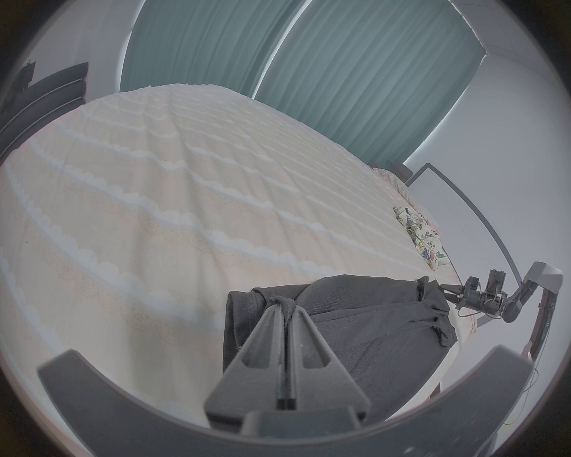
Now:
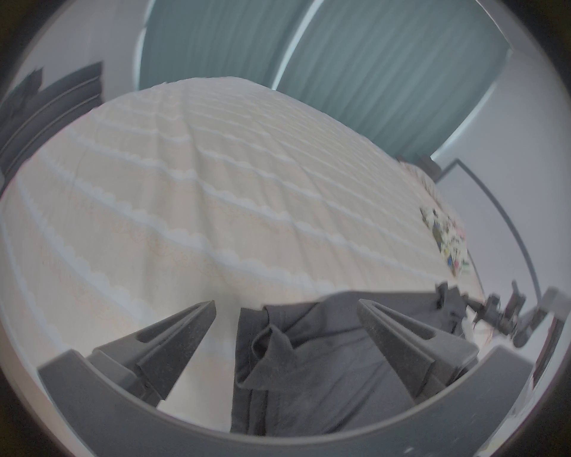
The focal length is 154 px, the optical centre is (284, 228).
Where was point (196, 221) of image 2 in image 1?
[186, 204]
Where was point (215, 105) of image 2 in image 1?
[199, 109]
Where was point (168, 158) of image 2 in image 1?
[158, 150]
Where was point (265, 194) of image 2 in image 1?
[249, 186]
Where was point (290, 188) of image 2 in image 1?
[272, 183]
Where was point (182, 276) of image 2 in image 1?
[172, 253]
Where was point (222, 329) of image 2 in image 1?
[213, 303]
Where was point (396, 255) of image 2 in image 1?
[373, 244]
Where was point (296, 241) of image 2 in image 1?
[279, 226]
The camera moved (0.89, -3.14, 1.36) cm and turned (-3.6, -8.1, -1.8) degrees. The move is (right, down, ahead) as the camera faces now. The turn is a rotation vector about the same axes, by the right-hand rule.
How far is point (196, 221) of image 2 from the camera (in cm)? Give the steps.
Match in image 1: (186, 204)
Lens distortion: too large to triangulate
Depth by eye ≈ 14.9 cm
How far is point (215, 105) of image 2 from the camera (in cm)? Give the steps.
Match in image 1: (199, 109)
Lens distortion: too large to triangulate
Depth by eye ≈ 34.7 cm
